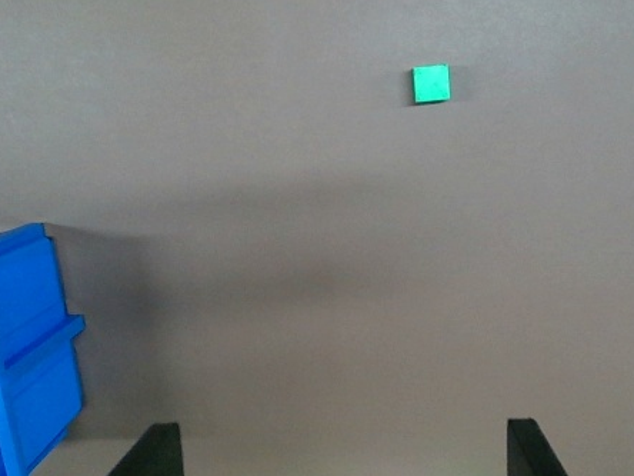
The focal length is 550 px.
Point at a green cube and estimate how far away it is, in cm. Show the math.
Position in the image: (430, 77)
Edges: (431, 65), (431, 102)
Apparent span = 102 - 65 = 37 px
True span ≈ 3.6 cm
Depth = focal length * true span / apparent span = 550 * 3.6 / 37 = 53.5 cm
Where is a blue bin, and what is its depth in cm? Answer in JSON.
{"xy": [2, 398], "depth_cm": 52.3}
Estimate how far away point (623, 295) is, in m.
0.64
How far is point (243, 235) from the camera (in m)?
0.63
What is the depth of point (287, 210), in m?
0.62
